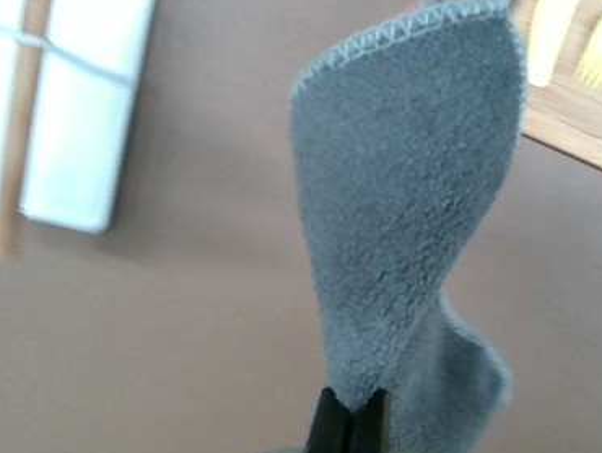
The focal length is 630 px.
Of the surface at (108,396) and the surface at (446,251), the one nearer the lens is the surface at (446,251).
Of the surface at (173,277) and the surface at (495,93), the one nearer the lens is the surface at (495,93).
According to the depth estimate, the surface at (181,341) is 48.6 cm from the camera.
